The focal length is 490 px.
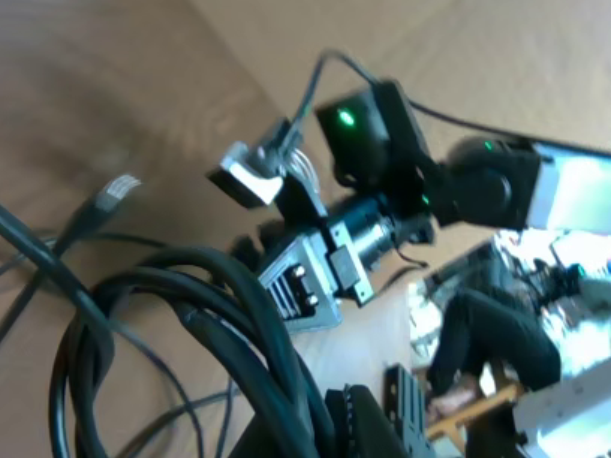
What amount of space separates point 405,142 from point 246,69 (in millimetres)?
597

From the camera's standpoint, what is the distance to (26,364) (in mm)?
295

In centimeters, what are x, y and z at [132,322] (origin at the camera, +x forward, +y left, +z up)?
(37.8, 13.3, -7.3)

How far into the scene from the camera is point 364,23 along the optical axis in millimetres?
810

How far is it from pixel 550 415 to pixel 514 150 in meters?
0.24

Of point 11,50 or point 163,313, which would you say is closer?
point 163,313

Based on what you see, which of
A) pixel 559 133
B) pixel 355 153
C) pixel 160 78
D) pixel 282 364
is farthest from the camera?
pixel 559 133

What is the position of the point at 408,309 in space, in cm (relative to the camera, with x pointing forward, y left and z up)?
(90.5, -19.3, -15.1)

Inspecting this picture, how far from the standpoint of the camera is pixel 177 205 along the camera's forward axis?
510 mm

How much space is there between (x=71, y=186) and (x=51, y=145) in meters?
0.04

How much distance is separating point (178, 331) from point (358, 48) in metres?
0.61

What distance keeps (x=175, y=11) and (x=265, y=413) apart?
855mm

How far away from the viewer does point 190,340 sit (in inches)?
16.38

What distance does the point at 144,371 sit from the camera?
1.184 feet

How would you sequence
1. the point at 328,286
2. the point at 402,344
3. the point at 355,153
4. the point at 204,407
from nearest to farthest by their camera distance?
1. the point at 328,286
2. the point at 355,153
3. the point at 204,407
4. the point at 402,344

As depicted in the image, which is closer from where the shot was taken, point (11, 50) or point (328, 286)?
point (328, 286)

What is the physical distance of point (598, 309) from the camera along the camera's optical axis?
1.71 m

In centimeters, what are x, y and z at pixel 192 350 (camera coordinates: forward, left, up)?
(41.1, 9.5, -10.3)

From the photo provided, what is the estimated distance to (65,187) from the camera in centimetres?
40.1

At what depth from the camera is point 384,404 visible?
0.61 metres

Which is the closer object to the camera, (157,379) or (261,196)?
(261,196)

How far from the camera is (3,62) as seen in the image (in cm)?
42.6

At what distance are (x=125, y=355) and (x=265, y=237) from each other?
0.14m
